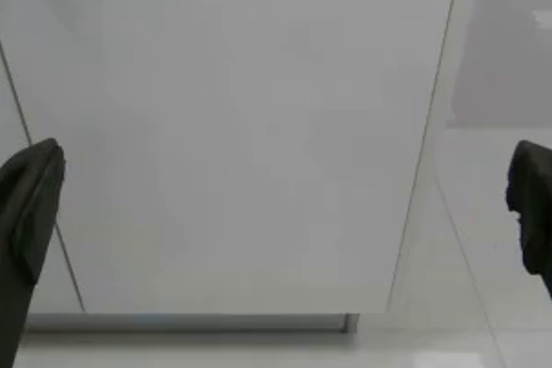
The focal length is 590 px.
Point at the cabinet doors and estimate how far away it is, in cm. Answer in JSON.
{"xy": [214, 62], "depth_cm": 51.2}
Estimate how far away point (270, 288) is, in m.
0.708
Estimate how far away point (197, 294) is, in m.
0.722
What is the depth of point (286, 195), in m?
0.609
